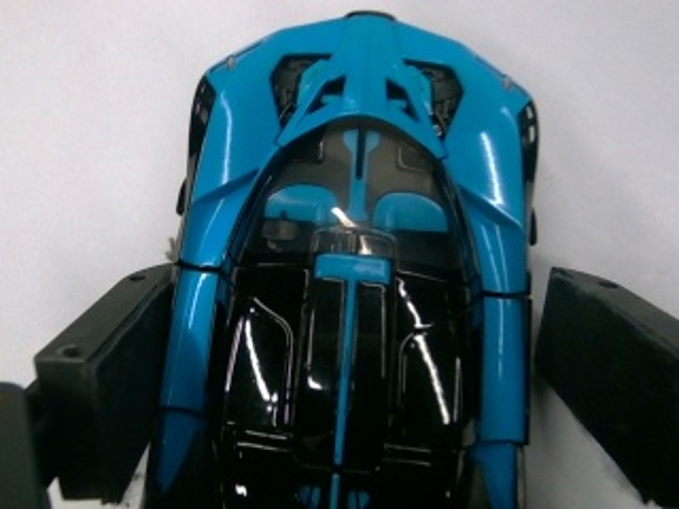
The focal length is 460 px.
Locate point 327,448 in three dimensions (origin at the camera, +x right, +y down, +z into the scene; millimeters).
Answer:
(-2, 29, 68)

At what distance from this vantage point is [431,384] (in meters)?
0.07

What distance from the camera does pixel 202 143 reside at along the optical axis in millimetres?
74

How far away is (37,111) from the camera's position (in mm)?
112

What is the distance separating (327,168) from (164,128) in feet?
0.19

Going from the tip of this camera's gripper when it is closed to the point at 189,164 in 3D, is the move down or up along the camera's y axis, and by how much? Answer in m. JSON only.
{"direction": "up", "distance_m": 0.022}

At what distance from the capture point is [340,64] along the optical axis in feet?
0.26

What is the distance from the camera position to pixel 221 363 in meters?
0.07

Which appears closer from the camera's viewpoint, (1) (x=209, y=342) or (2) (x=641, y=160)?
(1) (x=209, y=342)

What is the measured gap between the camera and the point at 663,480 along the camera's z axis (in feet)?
0.22

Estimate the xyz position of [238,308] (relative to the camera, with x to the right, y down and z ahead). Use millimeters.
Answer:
(-16, 9, 72)

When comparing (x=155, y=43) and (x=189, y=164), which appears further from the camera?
(x=155, y=43)

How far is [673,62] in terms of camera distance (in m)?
0.12

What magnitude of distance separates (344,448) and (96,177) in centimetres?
8.8

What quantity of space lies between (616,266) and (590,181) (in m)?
0.02

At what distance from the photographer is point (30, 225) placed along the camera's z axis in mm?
107

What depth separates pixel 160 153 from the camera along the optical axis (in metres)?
0.11

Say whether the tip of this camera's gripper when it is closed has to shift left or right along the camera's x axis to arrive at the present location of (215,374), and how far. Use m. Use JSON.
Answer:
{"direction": "left", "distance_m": 0.023}

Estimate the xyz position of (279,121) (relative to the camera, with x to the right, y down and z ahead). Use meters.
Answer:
(-0.010, -0.022, 0.076)

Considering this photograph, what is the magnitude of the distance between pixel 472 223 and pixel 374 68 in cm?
3.1

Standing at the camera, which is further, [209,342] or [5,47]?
[5,47]

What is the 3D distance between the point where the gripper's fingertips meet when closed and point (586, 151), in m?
0.07

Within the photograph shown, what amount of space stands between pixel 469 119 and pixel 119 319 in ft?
0.20

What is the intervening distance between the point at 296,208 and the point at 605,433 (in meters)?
0.06

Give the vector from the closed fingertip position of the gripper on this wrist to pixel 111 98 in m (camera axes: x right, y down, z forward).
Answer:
(-0.061, -0.046, 0.001)
